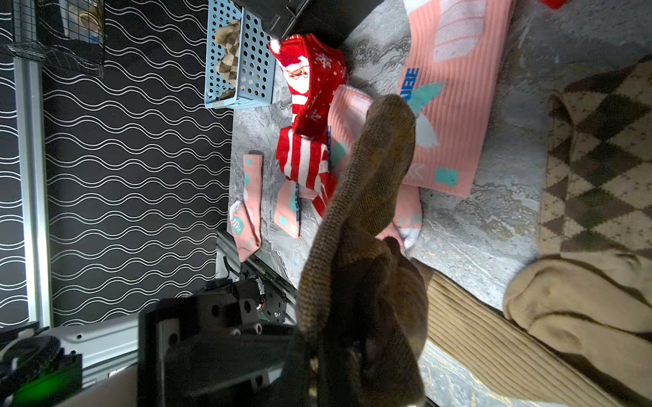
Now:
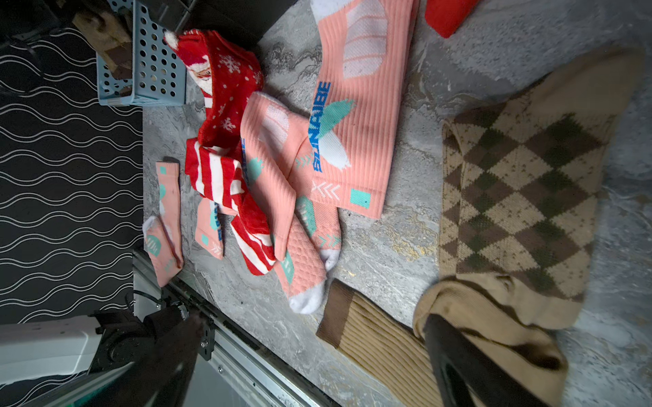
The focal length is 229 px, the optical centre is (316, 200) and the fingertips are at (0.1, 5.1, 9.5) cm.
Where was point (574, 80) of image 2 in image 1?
out of view
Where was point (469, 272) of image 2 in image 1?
[578, 250]
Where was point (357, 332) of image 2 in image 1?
[437, 311]
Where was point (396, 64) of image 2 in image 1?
[494, 42]
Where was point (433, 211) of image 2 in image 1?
[531, 189]
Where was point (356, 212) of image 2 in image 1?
[440, 191]
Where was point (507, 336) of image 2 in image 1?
[629, 321]
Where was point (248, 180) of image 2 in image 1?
[331, 163]
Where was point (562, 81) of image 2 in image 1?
out of view
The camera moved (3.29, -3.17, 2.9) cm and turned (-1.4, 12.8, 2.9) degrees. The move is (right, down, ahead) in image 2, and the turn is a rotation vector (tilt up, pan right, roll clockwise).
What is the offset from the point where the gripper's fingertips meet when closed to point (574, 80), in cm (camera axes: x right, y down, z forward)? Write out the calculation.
Match in image 1: out of view, so can't triangulate
Depth ≈ 13.7 cm
Right of the camera ≈ 15.5 cm
Down from the camera ≈ -6.7 cm
From the fingertips = (right, down, depth) − fingertips = (15.5, -6.7, 13.7) − (0.1, 5.1, 9.5) = (15.4, -11.8, 4.2) cm
Between the fingers? no
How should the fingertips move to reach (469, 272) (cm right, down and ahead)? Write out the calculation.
Match in image 1: (578, 250)
Lens distortion: small
With the camera's turn undone = (578, 250) rotated by (1.4, -12.8, -2.9) degrees = (483, 226)
Disparity in y = 226 − 272 = -46 px
Pixels from centre = 226 − 200 = 26 px
Depth = (focal length × move down − pixels from centre × move ahead) ÷ disparity = (229 × (-3.17) − 26 × 2.9) ÷ (-46) = (-725.93 − 75.4) ÷ (-46) = -801.33 ÷ (-46) = 17.4 cm
Right of the camera ≈ 11.7 cm
Down from the camera ≈ 5.1 cm
From the fingertips = (right, down, depth) − fingertips = (11.7, 5.1, 17.4) − (0.1, 5.1, 9.5) = (11.6, 0.0, 7.9) cm
Between the fingers? no
